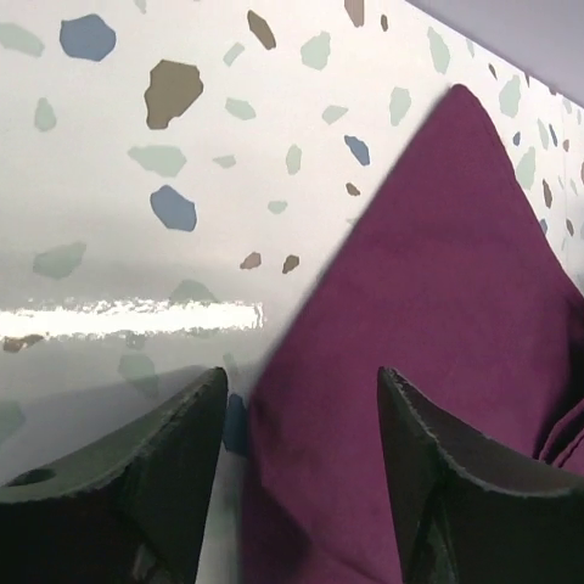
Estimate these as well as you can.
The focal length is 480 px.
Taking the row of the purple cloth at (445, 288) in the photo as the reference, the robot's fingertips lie below it.
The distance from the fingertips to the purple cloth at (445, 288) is 10.9 cm.
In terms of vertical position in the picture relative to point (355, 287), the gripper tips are further down.
